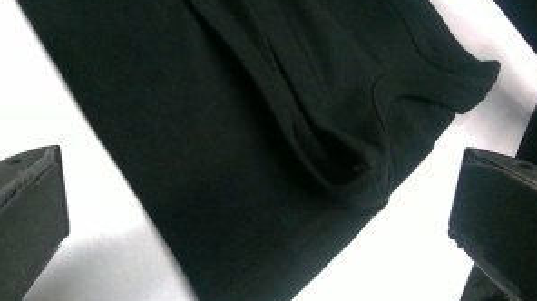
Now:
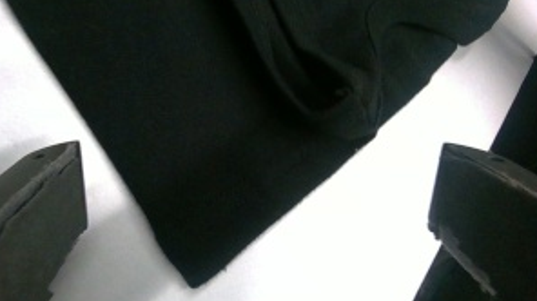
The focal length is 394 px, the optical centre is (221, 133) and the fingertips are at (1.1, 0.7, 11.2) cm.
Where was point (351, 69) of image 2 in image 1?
[364, 145]
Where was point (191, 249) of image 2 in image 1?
out of view
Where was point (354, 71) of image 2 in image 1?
[367, 147]
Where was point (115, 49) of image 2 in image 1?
[160, 131]
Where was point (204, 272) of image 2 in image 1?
out of view
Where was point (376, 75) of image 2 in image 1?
[386, 150]
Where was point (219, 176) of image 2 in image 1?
[251, 244]
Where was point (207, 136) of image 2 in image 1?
[240, 208]
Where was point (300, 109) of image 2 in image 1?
[321, 183]
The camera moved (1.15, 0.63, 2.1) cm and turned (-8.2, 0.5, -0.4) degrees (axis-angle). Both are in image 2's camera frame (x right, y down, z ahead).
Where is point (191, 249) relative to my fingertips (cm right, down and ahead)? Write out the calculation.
In image 1: out of view, so can't triangulate
Depth by eye ≈ 12.2 cm
Right of the camera = (x − centre x) × depth / focal length = (191 − 221) × 12.2 / 394 = -0.9 cm
Down from the camera = (y − centre y) × depth / focal length = (249 − 133) × 12.2 / 394 = 3.6 cm
From the fingertips = (right, down, depth) − fingertips = (-0.9, 3.6, 12.2) − (1.1, 0.7, 11.2) = (-2.0, 2.9, 1.0) cm
Is that point where the fingertips would close? no
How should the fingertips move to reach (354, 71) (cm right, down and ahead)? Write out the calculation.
In image 1: (367, 147)
Lens distortion: small
With the camera's turn undone = (367, 147) rotated by (8.2, -0.5, 0.4) degrees = (364, 92)
Parallax in y = 92 − 71 = 21 px
Pixels from centre = 92 − 133 = -41 px
Depth = (focal length × move down − pixels from centre × move ahead) / parallax = (394 × 0.63 − (-41) × 2.1) / 21 = (248.22 − (-86.1)) / 21 = 334.32 / 21 = 15.9 cm
Right of the camera = (x − centre x) × depth / focal length = (354 − 221) × 15.9 / 394 = 5.4 cm
Down from the camera = (y − centre y) × depth / focal length = (71 − 133) × 15.9 / 394 = -2.5 cm
From the fingertips = (right, down, depth) − fingertips = (5.4, -2.5, 15.9) − (1.1, 0.7, 11.2) = (4.3, -3.2, 4.7) cm
Is that point where the fingertips would close? no
